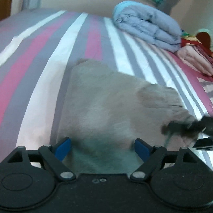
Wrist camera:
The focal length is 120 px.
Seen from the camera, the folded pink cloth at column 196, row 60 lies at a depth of 0.773 metres.
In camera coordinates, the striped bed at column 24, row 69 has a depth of 0.228 metres.
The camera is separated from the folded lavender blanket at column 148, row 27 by 0.679 metres.
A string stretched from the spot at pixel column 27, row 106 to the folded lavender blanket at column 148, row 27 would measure 0.857 metres.
